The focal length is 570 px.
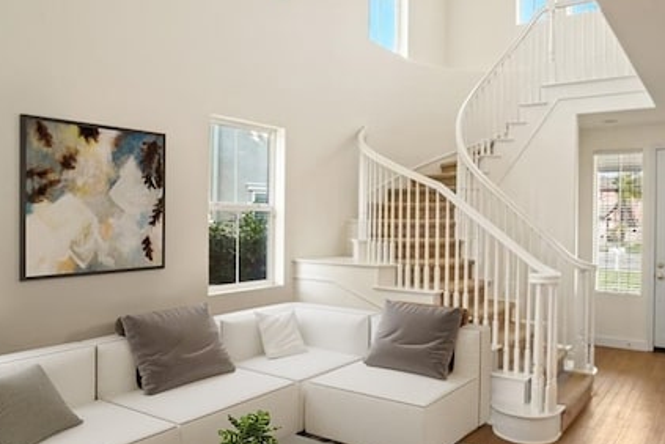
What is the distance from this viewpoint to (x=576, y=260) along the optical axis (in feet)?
15.2

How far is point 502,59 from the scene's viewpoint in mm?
5630

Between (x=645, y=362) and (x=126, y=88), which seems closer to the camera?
(x=126, y=88)

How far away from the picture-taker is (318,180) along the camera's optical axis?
5186mm

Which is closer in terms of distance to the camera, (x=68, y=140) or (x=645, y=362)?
(x=68, y=140)

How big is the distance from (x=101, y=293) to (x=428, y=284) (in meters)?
2.25

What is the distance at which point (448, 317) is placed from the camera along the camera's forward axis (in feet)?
12.0

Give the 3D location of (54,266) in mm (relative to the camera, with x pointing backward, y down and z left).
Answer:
(-3413, 254, 1562)

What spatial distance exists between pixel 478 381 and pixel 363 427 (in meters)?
0.85

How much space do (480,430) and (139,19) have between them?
11.4 ft

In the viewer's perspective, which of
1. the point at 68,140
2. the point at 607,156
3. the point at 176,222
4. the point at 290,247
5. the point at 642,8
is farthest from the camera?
the point at 607,156

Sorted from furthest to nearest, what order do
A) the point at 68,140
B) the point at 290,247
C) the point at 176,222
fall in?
the point at 290,247, the point at 176,222, the point at 68,140

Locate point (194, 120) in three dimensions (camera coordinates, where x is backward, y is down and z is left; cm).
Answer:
(-415, -72, 96)

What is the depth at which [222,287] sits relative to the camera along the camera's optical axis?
176 inches

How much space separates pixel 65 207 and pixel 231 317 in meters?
1.28

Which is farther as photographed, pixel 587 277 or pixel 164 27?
pixel 587 277

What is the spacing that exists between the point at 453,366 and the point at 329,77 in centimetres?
290

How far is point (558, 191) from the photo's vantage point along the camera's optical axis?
5.46 metres

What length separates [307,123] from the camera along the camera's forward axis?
5.08 m

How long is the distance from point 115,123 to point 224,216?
112cm

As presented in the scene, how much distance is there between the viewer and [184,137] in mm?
4099

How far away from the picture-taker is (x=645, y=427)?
148 inches

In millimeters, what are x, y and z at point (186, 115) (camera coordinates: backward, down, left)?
(-4100, -739, 1005)
